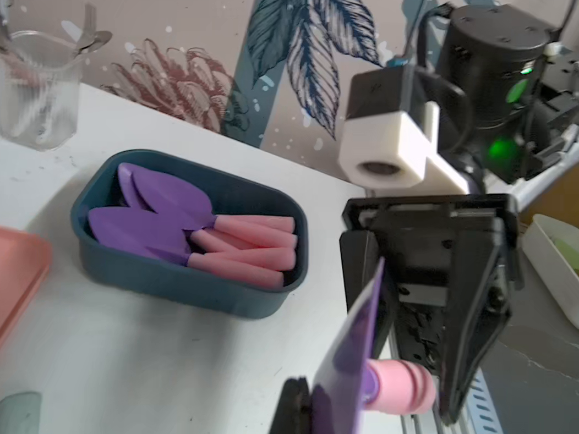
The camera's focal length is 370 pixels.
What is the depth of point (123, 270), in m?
0.35
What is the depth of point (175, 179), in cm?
47.1
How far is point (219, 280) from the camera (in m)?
0.36
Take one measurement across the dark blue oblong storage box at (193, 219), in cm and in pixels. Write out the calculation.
Real span ≈ 16.7 cm
Edge pixels: (173, 300), (207, 166)
Apparent span = √((207 − 173)² + (300 − 166)²) = 138 px
